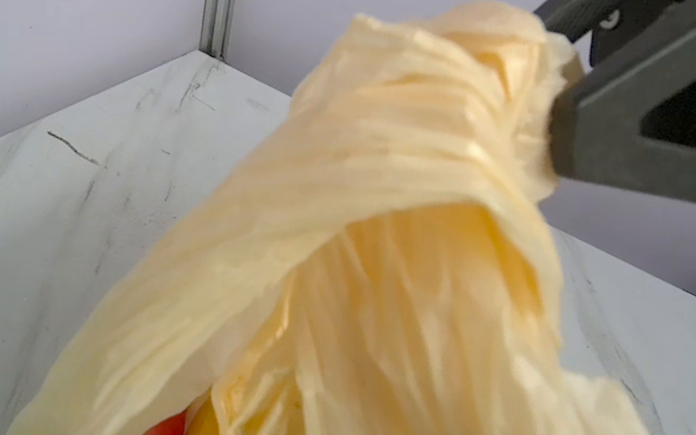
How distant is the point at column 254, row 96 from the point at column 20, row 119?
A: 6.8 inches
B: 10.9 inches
B
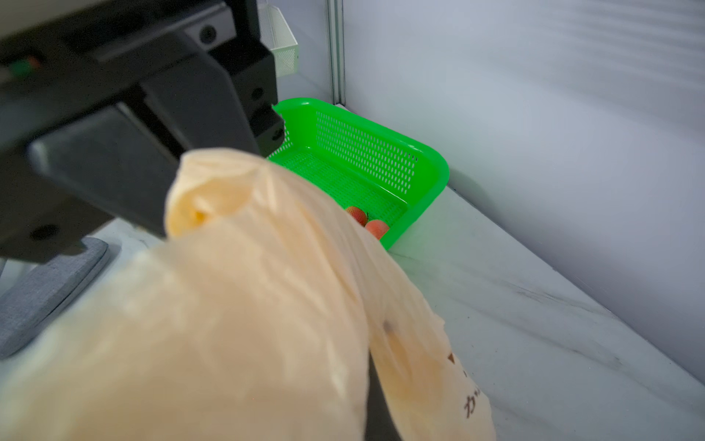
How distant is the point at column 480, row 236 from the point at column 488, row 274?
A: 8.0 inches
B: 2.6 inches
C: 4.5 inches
B
